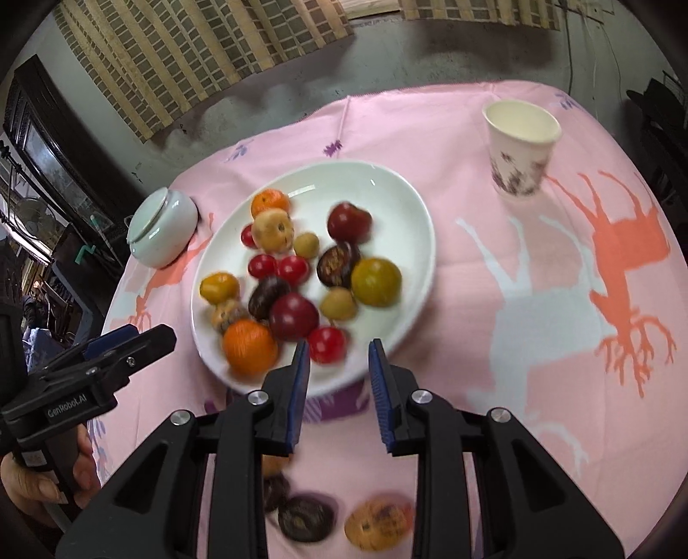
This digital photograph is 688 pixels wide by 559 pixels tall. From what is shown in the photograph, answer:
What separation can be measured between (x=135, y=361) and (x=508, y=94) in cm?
53.2

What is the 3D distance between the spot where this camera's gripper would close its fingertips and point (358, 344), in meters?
0.075

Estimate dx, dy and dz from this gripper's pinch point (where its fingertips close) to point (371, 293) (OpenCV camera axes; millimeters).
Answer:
(20, -28, 56)

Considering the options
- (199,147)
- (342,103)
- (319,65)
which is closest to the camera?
(342,103)

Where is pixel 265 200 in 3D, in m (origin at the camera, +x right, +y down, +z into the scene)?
(-0.085, -0.092, 0.282)

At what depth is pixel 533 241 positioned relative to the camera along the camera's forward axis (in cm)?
18.6

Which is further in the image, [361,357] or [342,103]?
[342,103]

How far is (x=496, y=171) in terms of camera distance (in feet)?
0.680

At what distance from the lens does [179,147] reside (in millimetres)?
910

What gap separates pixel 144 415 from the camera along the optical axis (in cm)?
24.8

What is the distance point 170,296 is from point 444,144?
420 millimetres

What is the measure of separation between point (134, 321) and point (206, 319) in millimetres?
223

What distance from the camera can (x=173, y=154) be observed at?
936 millimetres

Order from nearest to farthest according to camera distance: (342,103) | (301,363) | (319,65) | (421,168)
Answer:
(301,363)
(421,168)
(342,103)
(319,65)

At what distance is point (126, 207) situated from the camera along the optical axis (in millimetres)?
1029

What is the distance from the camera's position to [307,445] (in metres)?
0.181

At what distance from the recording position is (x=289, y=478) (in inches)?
6.73

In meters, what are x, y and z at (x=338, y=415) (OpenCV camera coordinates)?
(-0.002, 0.104, 0.186)

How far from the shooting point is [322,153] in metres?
0.339

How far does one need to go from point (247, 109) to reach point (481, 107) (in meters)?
0.845

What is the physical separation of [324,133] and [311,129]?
0.142 ft

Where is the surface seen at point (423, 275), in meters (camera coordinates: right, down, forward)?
(0.060, -0.004, 0.187)

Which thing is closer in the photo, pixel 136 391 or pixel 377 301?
pixel 377 301

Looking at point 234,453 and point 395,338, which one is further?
point 395,338

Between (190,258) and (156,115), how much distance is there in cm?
77.3

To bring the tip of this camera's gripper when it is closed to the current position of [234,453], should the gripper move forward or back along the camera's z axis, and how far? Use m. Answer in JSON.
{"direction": "back", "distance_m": 0.077}

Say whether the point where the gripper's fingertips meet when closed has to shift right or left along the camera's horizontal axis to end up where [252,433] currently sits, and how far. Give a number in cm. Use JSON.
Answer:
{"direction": "left", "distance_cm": 2.5}
